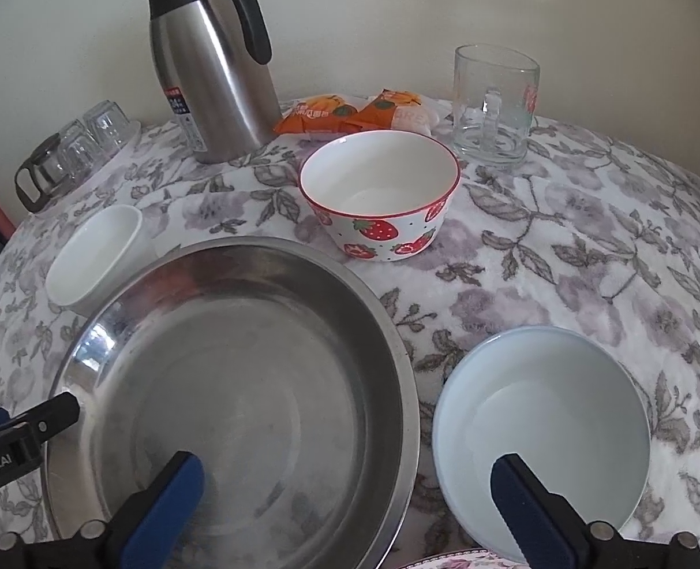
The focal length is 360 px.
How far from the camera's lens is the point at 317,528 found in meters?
0.140

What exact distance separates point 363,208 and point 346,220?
0.091 meters

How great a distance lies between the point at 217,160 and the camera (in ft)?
1.338

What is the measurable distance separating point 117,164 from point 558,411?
688 mm

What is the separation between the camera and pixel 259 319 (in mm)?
215

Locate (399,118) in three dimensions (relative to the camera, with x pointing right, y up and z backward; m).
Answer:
(0.051, 0.178, -0.346)

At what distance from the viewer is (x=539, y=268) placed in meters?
0.248

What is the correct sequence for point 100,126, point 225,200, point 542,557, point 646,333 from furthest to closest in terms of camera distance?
1. point 100,126
2. point 225,200
3. point 646,333
4. point 542,557

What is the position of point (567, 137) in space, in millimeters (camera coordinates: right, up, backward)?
(276, 205, -369)

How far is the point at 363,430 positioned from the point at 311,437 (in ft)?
0.094

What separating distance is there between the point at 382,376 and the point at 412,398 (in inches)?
0.85

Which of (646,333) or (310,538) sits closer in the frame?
(310,538)

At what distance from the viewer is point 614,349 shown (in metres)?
0.198

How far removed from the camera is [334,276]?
0.617ft

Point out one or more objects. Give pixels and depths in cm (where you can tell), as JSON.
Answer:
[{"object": "clear glass mug", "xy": [496, 107]}, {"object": "pale blue bowl", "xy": [541, 435], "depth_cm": 15.9}, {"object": "strawberry bowl", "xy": [381, 196], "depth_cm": 31.3}, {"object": "steel thermos jug", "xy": [216, 66], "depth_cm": 32.0}]

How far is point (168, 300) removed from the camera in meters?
0.227

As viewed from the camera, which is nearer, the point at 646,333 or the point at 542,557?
the point at 542,557

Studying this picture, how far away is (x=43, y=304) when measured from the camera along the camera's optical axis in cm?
32.2
